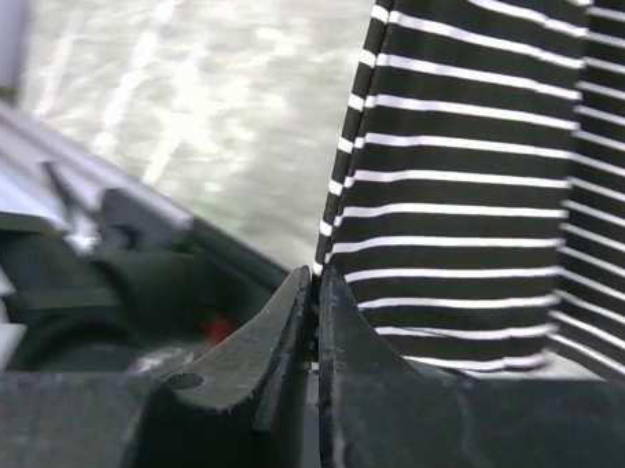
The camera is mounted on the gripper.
- nearest pick (pixel (305, 176), pixel (603, 349)): pixel (603, 349)
- pixel (317, 77) to pixel (558, 185) straight line: 14.4cm
- pixel (558, 185) depth from viewpoint: 20.8cm
- pixel (317, 77)/pixel (122, 249) farther from lens: pixel (122, 249)
- distance from camera to pixel (195, 3): 33.7cm
